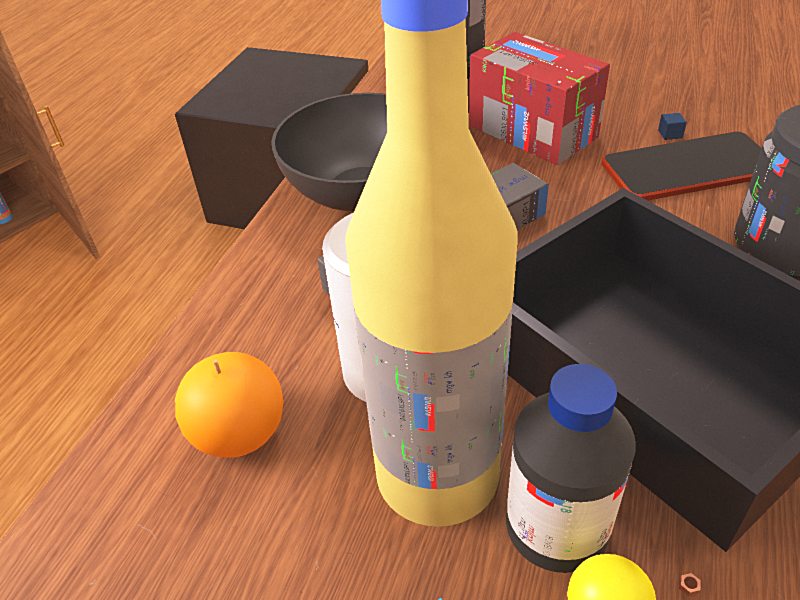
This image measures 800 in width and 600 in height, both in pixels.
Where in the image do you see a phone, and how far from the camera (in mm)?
(684,165), 658 mm

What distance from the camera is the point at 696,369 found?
1.611 feet

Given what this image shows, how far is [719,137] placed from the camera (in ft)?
2.260

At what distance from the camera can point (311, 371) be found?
0.512 metres

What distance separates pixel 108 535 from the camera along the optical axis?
427 millimetres

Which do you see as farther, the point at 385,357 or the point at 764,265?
the point at 764,265

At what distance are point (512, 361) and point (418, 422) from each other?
5.93 inches

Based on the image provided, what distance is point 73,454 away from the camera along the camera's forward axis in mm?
470

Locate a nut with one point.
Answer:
(691, 579)

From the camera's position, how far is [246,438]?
43.1cm

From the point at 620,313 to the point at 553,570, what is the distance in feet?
0.690

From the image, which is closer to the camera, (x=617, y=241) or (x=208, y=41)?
(x=617, y=241)

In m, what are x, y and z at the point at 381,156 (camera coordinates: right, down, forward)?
(-0.007, -0.057, 0.288)

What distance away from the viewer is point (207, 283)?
0.586 m

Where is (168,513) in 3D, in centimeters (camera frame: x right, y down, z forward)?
(-14.0, 12.9, 43.5)

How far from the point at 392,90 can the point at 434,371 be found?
12.6cm

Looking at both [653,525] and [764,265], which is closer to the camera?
[653,525]

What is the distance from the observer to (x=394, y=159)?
279 mm
